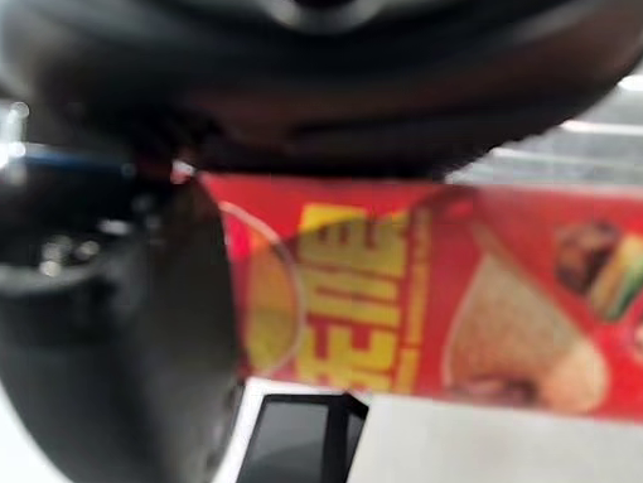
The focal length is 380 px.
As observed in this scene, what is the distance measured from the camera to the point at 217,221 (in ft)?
0.229

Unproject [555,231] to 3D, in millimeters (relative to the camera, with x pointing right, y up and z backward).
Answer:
(44, 2, -68)

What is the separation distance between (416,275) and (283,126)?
0.039m

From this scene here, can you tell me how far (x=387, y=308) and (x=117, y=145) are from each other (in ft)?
0.208

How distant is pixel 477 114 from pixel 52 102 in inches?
2.67

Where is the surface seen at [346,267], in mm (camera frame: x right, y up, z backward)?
(6, -6, -83)

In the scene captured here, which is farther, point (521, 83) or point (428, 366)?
point (428, 366)

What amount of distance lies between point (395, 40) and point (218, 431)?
0.085 metres

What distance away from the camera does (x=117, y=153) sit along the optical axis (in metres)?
0.062

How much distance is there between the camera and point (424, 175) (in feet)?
0.352

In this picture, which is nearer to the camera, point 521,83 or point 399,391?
point 521,83

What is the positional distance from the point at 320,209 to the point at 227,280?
0.076 ft

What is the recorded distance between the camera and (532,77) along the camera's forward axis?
2.39 inches

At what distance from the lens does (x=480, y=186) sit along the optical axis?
0.075m

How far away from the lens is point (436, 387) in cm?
8.6

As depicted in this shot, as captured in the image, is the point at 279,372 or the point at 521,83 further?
the point at 279,372

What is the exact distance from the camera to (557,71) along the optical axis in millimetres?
61

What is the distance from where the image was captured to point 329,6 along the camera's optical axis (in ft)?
0.185

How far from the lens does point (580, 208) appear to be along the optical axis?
6.8cm

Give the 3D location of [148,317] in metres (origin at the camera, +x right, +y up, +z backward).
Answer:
(-0.029, -0.013, -0.066)
